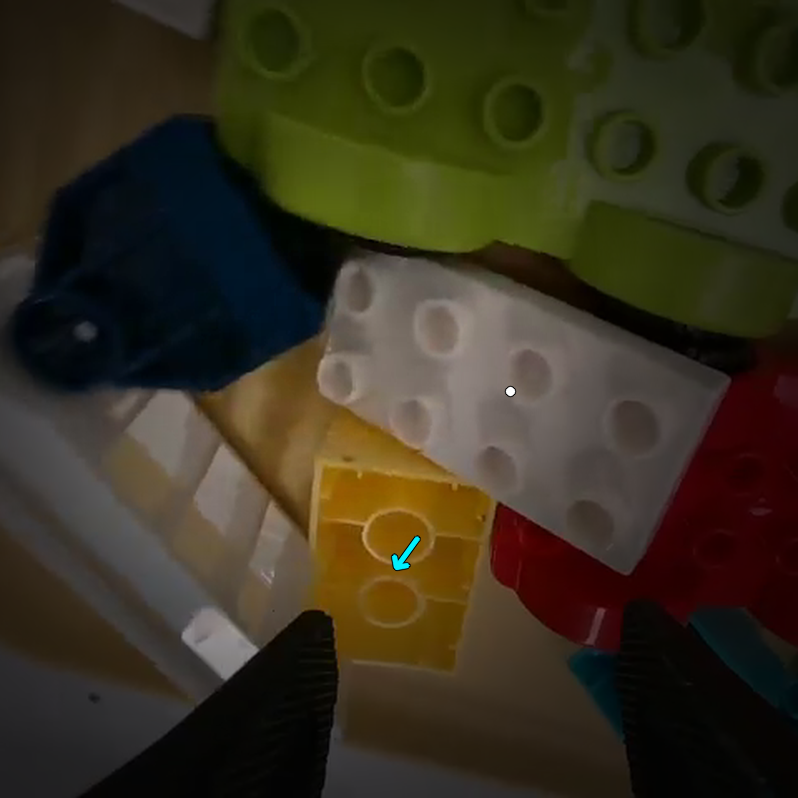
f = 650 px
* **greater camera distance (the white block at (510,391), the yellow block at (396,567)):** The yellow block
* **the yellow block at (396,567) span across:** 1.3 inches
